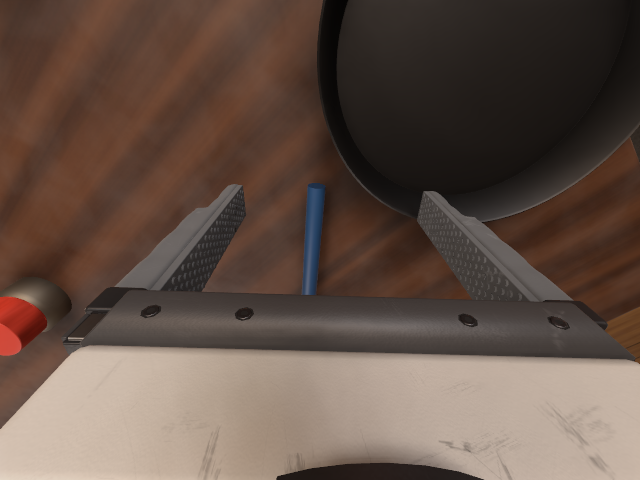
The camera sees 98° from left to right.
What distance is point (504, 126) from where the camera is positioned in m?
0.225

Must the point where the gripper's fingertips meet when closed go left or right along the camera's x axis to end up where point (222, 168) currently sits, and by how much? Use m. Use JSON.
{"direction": "left", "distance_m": 0.096}

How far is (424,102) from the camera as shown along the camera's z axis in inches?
8.53

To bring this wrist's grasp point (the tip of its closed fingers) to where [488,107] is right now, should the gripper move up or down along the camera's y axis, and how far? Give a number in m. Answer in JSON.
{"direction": "up", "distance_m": 0.076}

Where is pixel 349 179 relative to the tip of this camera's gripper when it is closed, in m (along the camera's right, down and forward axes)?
(0.017, -0.027, 0.045)

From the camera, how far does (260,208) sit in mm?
266

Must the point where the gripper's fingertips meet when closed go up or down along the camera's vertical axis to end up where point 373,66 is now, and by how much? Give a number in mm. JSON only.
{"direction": "up", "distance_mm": 100}

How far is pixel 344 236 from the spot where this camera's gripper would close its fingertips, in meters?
0.079

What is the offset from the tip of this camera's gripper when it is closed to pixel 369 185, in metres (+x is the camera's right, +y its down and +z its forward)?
(0.029, -0.016, 0.012)

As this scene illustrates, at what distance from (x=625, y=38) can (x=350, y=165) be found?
210mm

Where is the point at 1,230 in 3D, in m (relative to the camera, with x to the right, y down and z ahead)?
(-0.317, -0.009, 0.278)

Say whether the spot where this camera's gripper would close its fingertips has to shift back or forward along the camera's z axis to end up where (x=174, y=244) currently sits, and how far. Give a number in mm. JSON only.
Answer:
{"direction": "back", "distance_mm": 84}

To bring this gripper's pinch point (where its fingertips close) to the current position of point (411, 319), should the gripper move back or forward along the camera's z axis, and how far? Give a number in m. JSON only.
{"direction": "back", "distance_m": 0.133}

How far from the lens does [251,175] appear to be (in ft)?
0.821

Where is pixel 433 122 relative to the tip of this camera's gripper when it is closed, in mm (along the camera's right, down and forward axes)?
(82, -67, 17)

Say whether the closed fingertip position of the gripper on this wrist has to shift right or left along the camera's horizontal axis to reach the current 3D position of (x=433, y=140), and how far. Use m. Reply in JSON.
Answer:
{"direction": "right", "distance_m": 0.084}

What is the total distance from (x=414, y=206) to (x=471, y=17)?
13.4cm

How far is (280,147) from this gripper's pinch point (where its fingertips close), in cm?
7.5

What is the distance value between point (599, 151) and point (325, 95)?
0.207 metres

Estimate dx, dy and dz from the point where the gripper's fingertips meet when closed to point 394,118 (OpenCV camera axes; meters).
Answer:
(0.050, -0.070, 0.016)
